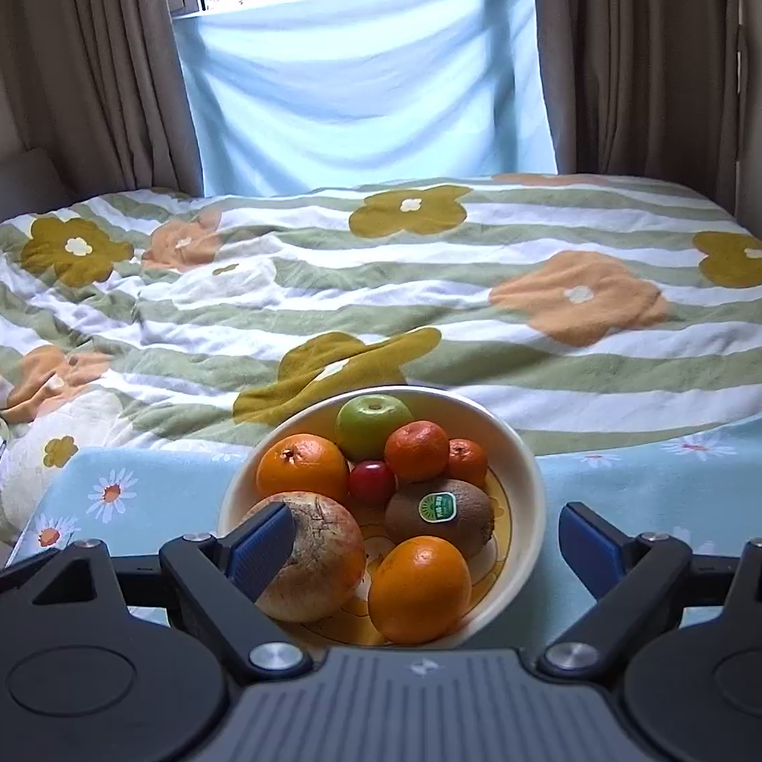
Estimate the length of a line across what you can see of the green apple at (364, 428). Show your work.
True size: about 4.9 cm
Opposite edges: (344, 453), (391, 396)
Size in the image = sqrt((391 - 344)^2 + (453 - 396)^2) = 74 px
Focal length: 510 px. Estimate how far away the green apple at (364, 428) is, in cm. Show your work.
Distance = focal length * true size / size in the image = 510 * 4.9 / 74 = 33.8 cm
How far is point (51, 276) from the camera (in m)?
0.951
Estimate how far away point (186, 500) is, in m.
0.352
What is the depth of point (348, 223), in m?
1.064
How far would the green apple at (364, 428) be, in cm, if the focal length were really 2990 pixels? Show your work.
Distance = focal length * true size / size in the image = 2990 * 4.9 / 74 = 198.0 cm
